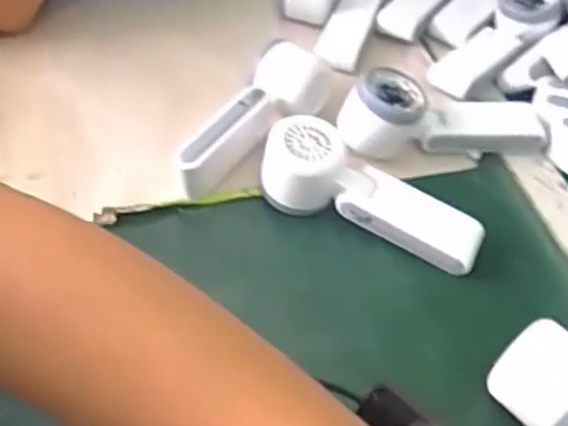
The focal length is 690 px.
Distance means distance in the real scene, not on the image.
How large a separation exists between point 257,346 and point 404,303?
0.26 metres

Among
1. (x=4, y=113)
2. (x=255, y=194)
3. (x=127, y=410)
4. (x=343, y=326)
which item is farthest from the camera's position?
(x=4, y=113)

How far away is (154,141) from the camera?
60.4 centimetres

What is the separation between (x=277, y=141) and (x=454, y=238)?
146 mm

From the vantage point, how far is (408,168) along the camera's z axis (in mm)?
572

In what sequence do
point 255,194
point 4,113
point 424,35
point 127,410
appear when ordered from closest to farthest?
point 127,410 → point 255,194 → point 4,113 → point 424,35

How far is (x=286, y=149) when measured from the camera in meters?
0.50

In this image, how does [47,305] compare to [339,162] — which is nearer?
[47,305]

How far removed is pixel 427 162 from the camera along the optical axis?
1.892 ft

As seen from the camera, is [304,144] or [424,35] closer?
[304,144]

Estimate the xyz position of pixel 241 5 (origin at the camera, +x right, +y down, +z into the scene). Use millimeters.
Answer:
(-46, -225, 747)

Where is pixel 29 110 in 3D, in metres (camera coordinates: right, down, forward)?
(-0.226, -0.091, 0.611)

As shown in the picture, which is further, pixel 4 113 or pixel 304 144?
pixel 4 113

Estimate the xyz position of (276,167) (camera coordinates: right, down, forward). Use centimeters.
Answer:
(-0.5, -3.3, 49.5)

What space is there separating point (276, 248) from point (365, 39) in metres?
0.29

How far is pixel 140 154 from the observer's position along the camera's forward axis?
0.58 metres

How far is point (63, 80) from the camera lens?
24.70 inches

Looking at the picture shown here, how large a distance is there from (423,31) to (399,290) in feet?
1.04

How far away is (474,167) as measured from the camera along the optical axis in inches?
22.91

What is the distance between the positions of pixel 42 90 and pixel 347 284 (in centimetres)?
32.5

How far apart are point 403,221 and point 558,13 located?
31.8 cm

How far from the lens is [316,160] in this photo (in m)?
0.50

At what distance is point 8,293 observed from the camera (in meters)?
0.24
